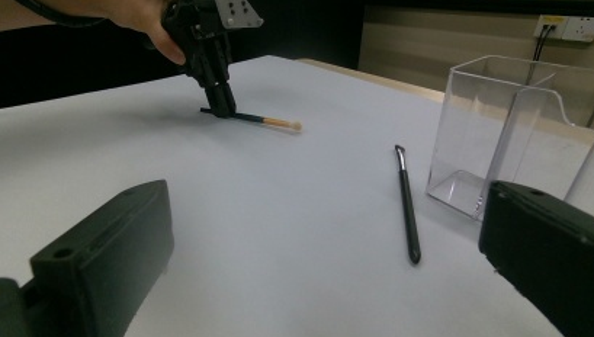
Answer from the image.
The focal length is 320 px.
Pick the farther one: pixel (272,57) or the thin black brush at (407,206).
pixel (272,57)
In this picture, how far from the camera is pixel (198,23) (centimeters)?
~34.0cm
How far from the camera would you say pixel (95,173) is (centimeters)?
~30.7cm
